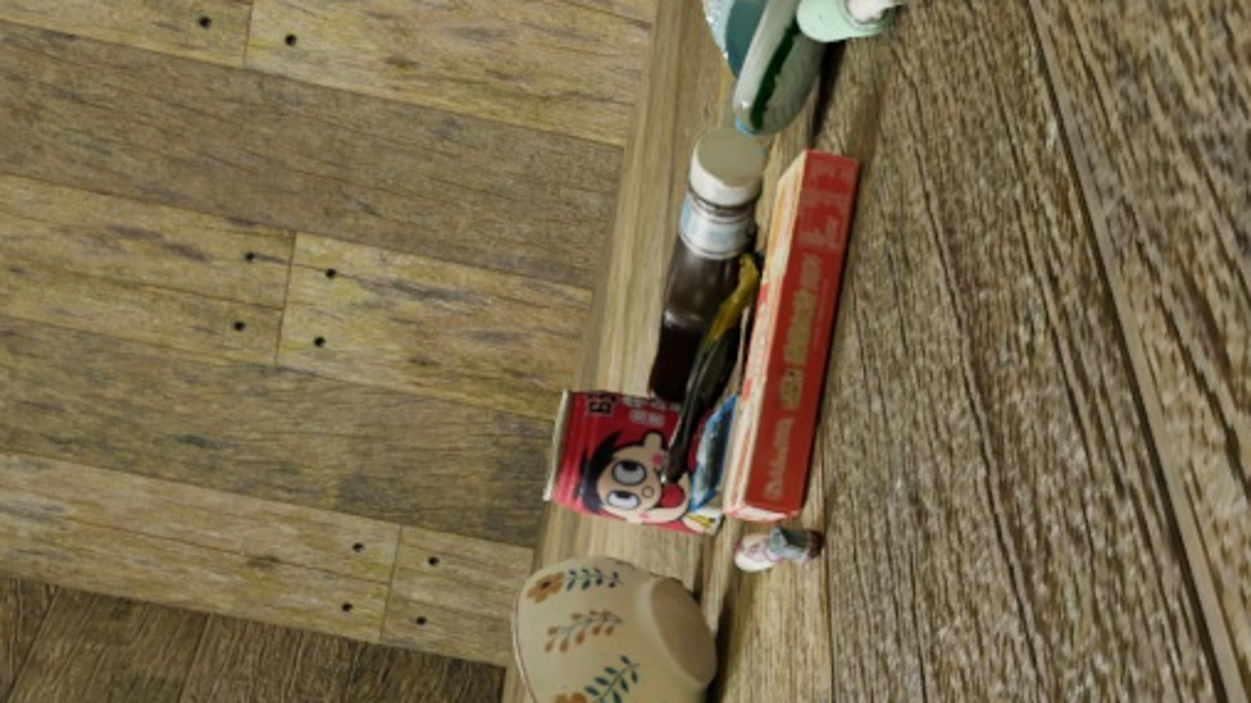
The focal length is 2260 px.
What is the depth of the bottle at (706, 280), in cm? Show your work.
Edge pixels: (729, 125), (678, 402)
Real size parallel to the image plane ≈ 14.7 cm
Apparent size = √((729 - 678)² + (402 - 125)²) = 282 px
Depth = focal length · real size / apparent size = 2260 · 14.7 / 282 = 117.8 cm
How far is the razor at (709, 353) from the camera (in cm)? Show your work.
Edge pixels: (748, 253), (680, 478)
Real size parallel to the image plane ≈ 11.6 cm
Apparent size = √((748 - 680)² + (478 - 253)²) = 235 px
Depth = focal length · real size / apparent size = 2260 · 11.6 / 235 = 111.6 cm
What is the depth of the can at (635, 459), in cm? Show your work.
Edge pixels: (544, 485), (720, 514)
Real size parallel to the image plane ≈ 9.4 cm
Apparent size = √((720 - 544)² + (514 - 485)²) = 178 px
Depth = focal length · real size / apparent size = 2260 · 9.4 / 178 = 119.3 cm
